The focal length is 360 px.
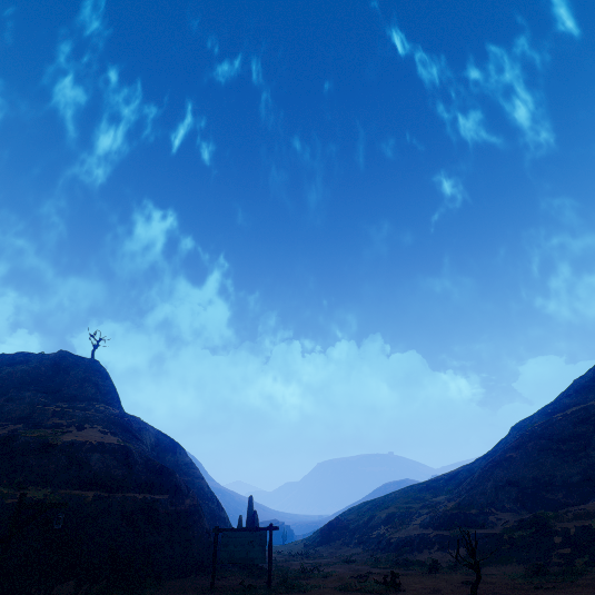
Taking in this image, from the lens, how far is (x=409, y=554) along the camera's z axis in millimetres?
23723

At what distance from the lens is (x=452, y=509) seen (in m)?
27.6

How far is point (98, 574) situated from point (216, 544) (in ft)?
14.7

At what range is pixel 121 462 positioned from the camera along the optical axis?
2081 cm

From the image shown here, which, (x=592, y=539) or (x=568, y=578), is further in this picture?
(x=592, y=539)

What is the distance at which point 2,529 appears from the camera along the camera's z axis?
13.0m

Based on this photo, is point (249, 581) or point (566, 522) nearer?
point (249, 581)

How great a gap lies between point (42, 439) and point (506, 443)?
4469 centimetres

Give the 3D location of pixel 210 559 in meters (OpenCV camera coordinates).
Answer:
(-4.82, 14.74, 19.06)

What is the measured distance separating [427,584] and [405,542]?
1484 cm

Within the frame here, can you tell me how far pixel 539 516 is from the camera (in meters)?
19.9

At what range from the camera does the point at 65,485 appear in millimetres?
17456

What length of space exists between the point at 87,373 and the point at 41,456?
80.7 ft

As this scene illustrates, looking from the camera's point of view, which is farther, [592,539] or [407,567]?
[407,567]

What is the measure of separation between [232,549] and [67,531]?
670 cm

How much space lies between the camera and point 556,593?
10657 millimetres

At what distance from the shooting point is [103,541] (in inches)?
568

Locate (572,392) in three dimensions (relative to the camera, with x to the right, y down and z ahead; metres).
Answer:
(31.30, 10.97, 39.11)

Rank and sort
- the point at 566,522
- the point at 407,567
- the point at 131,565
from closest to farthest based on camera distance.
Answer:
1. the point at 131,565
2. the point at 566,522
3. the point at 407,567

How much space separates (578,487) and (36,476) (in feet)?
108

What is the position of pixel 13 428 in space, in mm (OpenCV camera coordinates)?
(-18319, 8639, 22988)

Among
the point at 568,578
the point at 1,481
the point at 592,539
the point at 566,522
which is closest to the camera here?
the point at 568,578

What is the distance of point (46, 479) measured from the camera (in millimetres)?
17451
